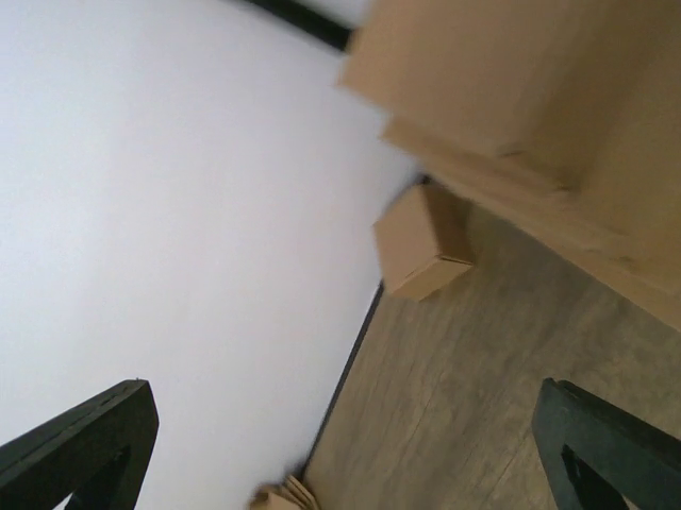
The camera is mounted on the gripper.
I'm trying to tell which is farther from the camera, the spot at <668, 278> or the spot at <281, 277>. spot at <281, 277>
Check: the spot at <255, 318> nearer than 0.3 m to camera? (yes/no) no
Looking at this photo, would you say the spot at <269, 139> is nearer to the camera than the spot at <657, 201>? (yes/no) no
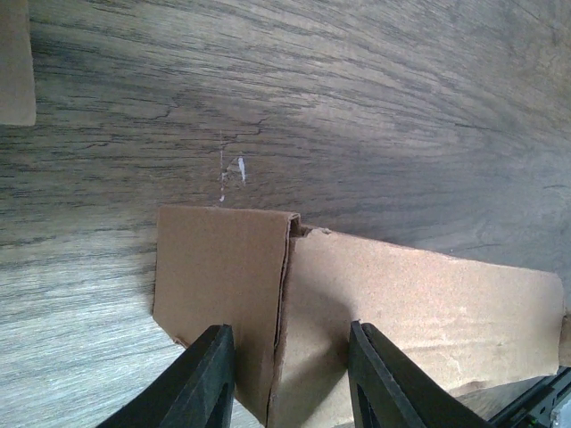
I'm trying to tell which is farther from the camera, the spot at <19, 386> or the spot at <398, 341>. spot at <19, 386>
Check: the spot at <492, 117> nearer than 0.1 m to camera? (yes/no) no
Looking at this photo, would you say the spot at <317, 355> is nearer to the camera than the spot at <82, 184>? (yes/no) yes
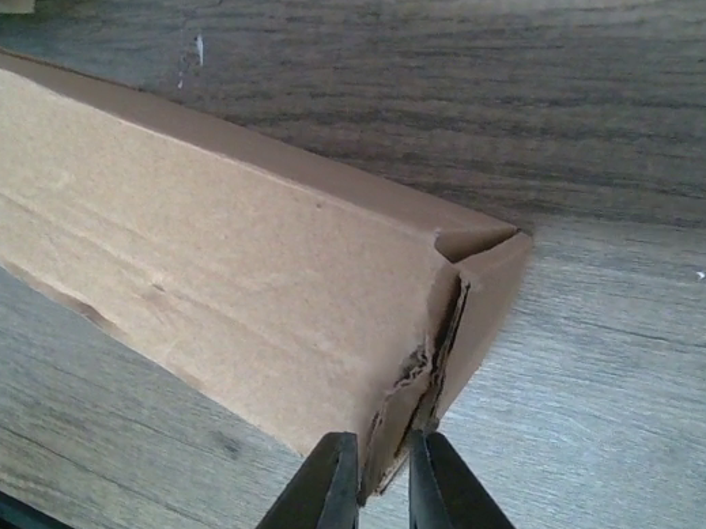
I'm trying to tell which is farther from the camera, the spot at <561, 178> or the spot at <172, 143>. spot at <561, 178>
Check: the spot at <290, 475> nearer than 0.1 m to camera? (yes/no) no
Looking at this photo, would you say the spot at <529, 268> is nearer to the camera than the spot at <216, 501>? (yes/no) yes
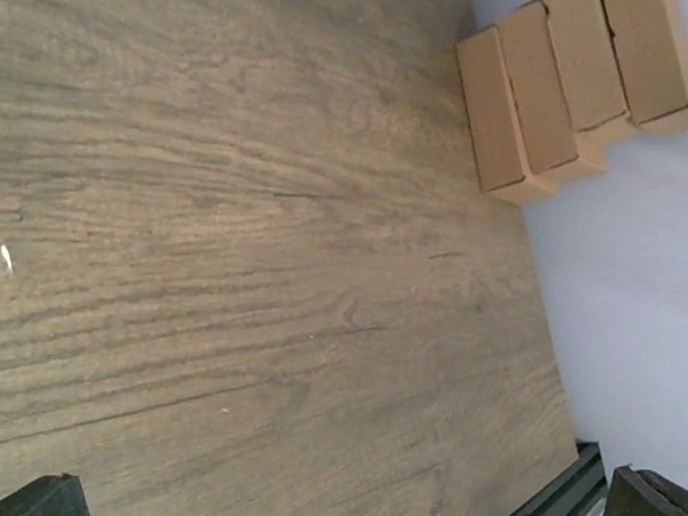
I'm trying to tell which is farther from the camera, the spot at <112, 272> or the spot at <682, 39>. spot at <682, 39>
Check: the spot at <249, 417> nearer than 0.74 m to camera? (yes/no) yes
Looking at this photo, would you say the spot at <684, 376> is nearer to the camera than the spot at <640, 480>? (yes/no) no
